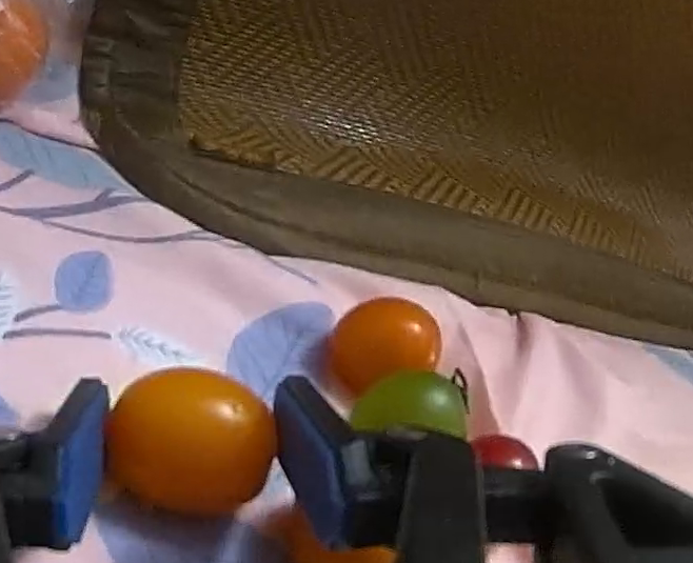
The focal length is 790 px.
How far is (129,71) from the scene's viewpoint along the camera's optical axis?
271 mm

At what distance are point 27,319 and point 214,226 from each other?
0.267 ft

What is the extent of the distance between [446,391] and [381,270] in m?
0.080

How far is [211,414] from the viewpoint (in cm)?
14.2

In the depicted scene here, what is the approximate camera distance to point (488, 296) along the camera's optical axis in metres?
0.290

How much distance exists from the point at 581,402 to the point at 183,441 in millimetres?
163

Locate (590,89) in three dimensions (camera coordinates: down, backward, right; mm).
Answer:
(-82, -331, 111)

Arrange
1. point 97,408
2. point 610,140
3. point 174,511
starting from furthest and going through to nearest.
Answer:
point 610,140 → point 174,511 → point 97,408

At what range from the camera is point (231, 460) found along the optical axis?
0.465 ft

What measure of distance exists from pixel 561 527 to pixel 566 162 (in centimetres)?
28.9

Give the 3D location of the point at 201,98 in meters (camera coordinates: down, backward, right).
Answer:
(-0.068, -0.282, -0.053)

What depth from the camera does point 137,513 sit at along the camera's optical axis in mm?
150

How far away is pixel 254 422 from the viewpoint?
0.146 m

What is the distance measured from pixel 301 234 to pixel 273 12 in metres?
0.088

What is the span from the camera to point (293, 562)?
6.29 inches

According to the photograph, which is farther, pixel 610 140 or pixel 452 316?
pixel 610 140

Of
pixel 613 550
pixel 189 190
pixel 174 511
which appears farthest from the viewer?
pixel 189 190

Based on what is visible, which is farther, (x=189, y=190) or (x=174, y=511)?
(x=189, y=190)

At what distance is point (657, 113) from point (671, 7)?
0.054 m

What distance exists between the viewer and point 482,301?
0.949 ft

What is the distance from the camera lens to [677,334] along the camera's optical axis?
0.360 metres

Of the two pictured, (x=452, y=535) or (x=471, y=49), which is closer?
(x=452, y=535)

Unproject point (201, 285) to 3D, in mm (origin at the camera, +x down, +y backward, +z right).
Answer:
(1, -218, -41)
